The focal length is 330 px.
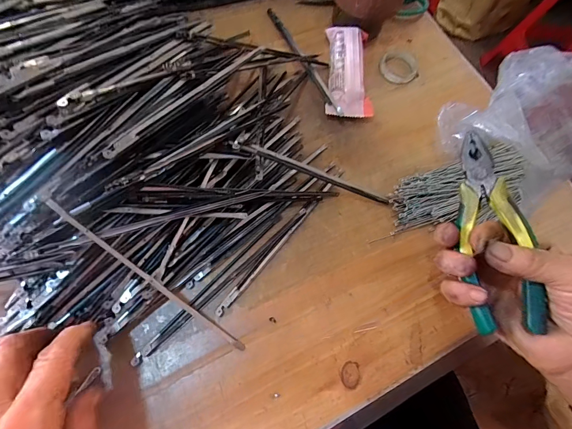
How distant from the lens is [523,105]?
321mm

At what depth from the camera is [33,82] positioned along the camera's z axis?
0.731 feet

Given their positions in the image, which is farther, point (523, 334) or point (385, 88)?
point (385, 88)

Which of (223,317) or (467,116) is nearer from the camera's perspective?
(223,317)

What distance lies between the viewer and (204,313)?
277 millimetres

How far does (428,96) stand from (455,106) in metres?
0.083

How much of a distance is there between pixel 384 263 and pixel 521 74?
23.5 centimetres

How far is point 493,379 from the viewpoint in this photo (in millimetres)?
530

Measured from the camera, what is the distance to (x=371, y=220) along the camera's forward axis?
0.334 m

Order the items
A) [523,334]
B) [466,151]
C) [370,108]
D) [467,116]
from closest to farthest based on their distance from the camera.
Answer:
[523,334]
[466,151]
[467,116]
[370,108]

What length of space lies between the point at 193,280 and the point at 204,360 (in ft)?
0.214

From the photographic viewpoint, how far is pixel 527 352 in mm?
243

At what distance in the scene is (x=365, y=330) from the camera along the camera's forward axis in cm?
29.1

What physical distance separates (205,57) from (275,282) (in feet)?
0.714

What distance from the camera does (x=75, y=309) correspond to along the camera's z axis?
0.245m

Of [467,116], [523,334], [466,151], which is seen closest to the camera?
[523,334]

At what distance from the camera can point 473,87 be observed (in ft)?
1.400

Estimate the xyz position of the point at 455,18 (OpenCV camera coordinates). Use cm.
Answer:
(73.7, -85.0, 143.8)

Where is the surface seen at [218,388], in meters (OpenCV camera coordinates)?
(-0.053, 0.136, 0.259)

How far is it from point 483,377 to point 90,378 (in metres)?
0.570

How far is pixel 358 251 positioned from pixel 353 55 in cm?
22.7

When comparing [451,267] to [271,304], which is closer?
[451,267]

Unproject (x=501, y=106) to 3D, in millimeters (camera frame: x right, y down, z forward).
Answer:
(209, -104, 320)
